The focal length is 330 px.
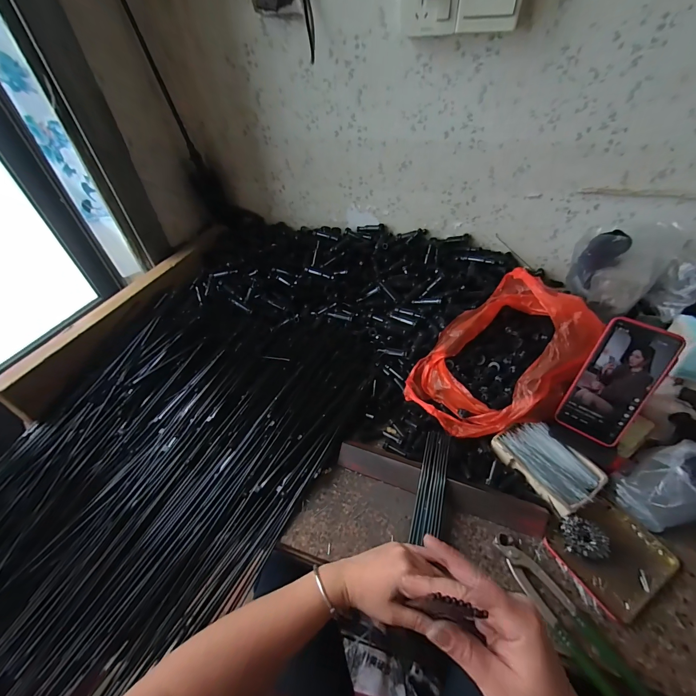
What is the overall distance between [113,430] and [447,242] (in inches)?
28.54

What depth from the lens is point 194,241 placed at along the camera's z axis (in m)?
0.786

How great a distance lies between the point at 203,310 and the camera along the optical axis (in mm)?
678

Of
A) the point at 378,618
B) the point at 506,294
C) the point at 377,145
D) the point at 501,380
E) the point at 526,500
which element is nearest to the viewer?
the point at 378,618

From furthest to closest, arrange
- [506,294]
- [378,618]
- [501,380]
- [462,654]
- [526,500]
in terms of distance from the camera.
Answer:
1. [506,294]
2. [501,380]
3. [526,500]
4. [378,618]
5. [462,654]

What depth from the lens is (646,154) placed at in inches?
21.86

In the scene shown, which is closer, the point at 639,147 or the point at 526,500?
the point at 526,500

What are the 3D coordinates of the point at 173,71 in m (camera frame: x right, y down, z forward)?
(-0.361, -0.570, 0.677)

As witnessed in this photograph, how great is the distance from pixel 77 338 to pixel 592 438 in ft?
2.663

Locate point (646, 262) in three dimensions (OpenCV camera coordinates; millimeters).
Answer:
(508, -146, 558)

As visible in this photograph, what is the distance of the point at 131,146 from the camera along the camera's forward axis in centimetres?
66.5

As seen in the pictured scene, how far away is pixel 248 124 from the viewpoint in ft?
2.446

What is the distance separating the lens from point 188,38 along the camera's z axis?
647 millimetres

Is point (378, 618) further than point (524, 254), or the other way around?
point (524, 254)

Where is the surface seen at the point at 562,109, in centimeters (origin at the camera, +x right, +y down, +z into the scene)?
(36.0, -40.0, 54.9)

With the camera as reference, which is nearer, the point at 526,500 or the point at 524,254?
the point at 526,500

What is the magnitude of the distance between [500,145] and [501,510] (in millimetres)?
623

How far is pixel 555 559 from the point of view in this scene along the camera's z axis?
404mm

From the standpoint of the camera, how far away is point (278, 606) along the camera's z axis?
0.331m

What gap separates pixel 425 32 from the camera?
1.681 ft

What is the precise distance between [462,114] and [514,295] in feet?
1.130

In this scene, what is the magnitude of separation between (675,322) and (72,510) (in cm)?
99.6

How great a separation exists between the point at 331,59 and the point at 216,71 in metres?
0.257
